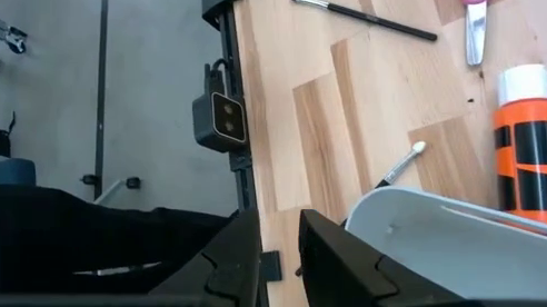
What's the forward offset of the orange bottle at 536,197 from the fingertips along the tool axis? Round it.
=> 8 centimetres
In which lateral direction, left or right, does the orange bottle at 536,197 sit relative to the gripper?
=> right
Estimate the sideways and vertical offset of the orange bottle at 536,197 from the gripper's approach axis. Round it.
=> right by 15 centimetres and down by 3 centimetres
